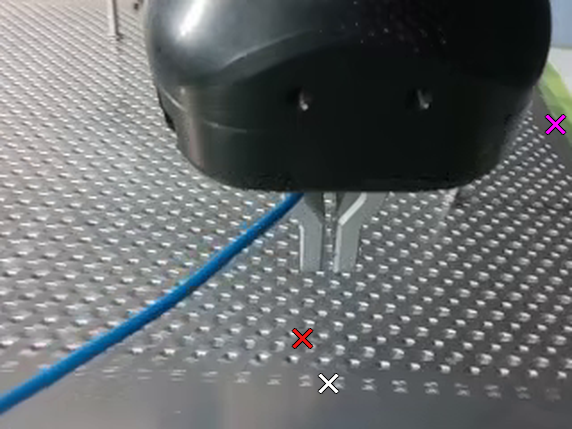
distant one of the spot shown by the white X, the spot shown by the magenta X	spot shown by the magenta X
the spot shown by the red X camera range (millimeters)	361
